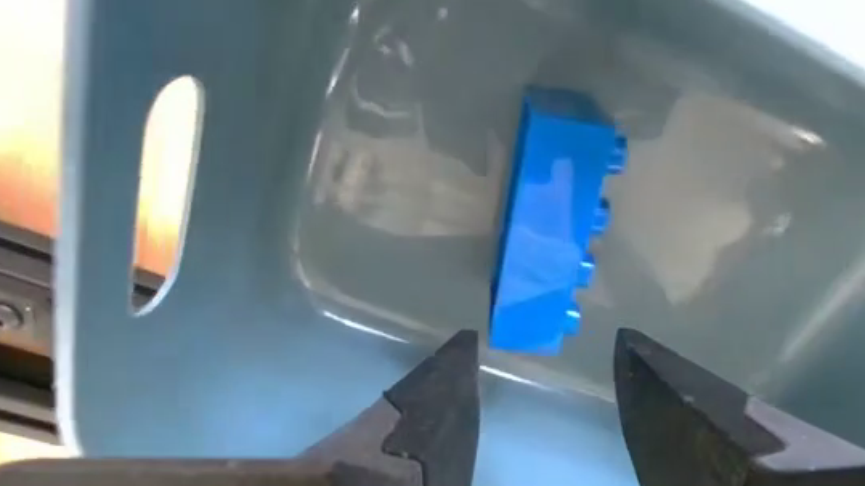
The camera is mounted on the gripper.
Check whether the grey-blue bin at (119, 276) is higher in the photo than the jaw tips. yes
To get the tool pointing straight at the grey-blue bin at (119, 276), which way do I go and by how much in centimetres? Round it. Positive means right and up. -7, 2
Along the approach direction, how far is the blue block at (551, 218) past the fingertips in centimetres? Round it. 3
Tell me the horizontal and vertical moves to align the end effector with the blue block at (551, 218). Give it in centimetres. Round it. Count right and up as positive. 0, 2
